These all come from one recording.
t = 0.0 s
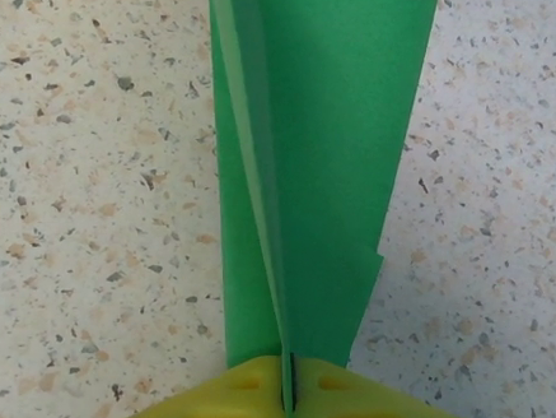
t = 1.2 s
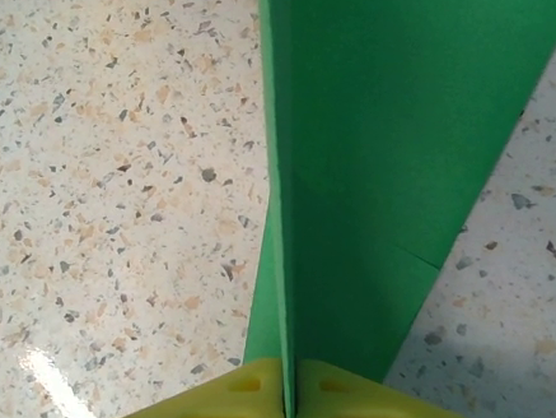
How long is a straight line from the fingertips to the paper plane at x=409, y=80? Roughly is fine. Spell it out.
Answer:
three inches
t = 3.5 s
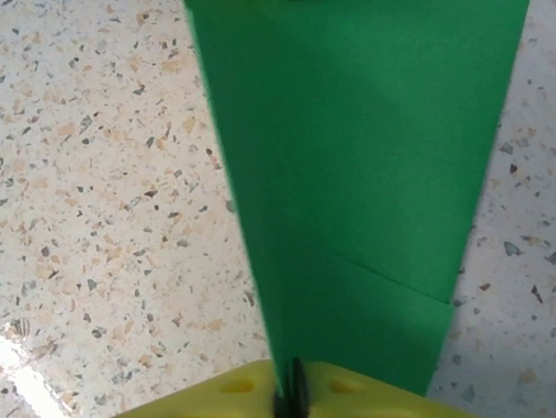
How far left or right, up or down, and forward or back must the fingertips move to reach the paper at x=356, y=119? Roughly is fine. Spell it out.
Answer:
right: one inch / up: one inch / forward: two inches
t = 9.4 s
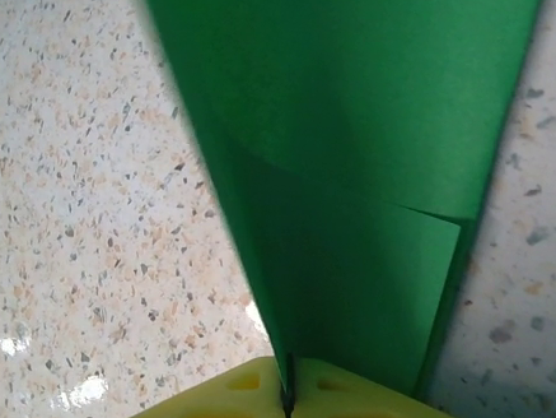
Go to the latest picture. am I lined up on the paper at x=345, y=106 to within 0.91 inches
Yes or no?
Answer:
no
